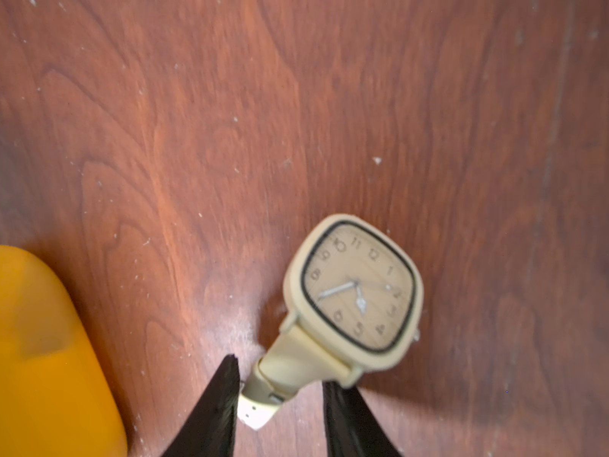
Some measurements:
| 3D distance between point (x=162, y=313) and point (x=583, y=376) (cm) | 14.5 |
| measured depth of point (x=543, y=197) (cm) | 7.1 |
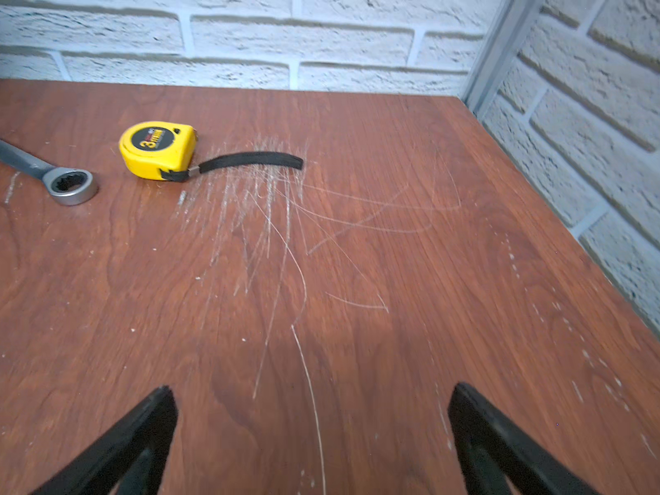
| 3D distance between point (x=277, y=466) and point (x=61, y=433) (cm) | 10.4 |
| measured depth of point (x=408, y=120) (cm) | 35.2 |
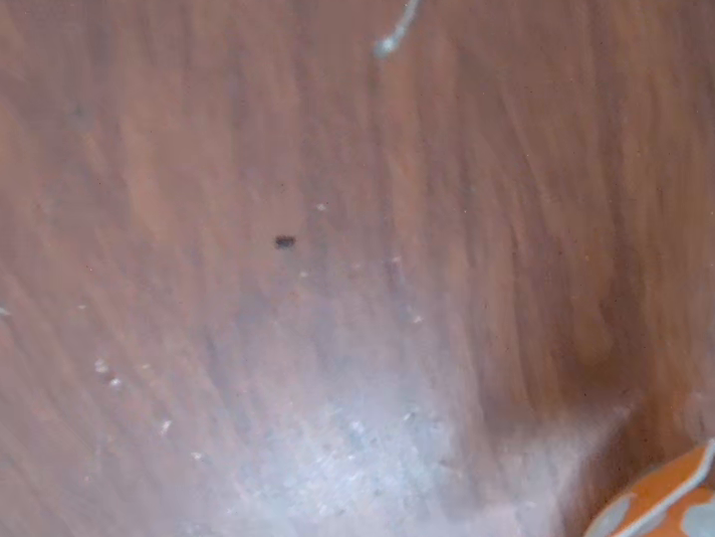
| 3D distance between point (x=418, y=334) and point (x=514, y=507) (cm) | 3.2 |
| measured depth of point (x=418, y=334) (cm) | 10.2 |
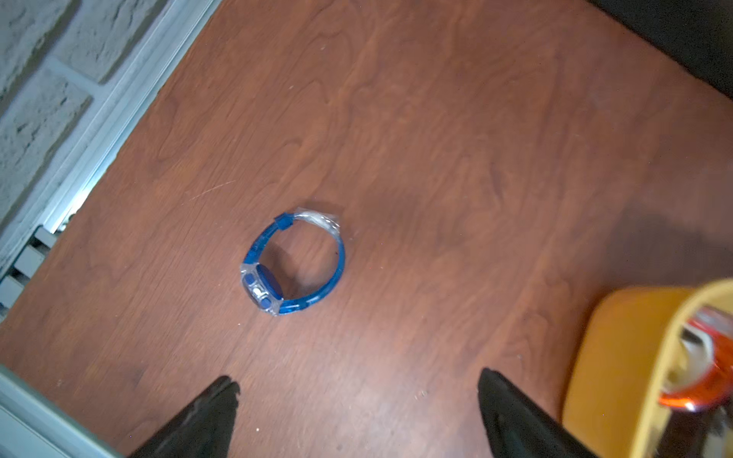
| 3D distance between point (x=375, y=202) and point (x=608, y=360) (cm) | 19.1 |
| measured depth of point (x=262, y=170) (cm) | 21.3 |
